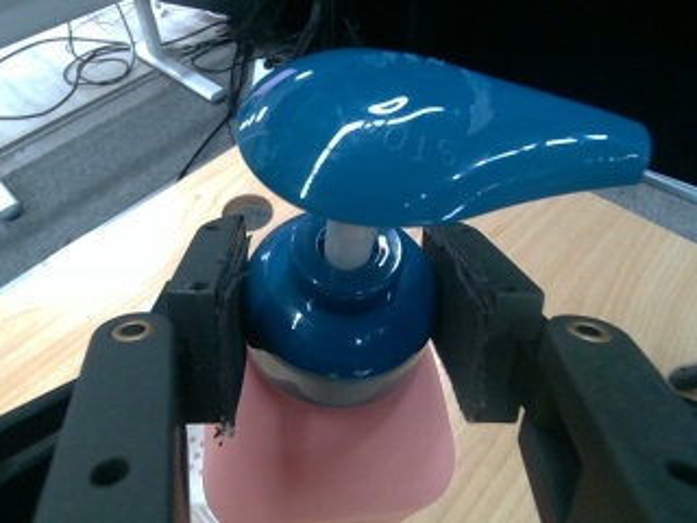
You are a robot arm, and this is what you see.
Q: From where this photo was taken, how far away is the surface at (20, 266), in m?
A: Estimated at 1.163 m.
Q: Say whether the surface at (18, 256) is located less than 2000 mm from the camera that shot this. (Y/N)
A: Y.
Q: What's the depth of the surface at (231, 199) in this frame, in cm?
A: The camera is 45.9 cm from the surface at (231, 199).
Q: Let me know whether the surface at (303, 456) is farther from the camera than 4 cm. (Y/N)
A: Y.
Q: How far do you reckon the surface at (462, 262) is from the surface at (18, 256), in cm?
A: About 142.3 cm, straight-line.
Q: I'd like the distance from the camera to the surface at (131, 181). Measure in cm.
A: Estimated at 137.9 cm.
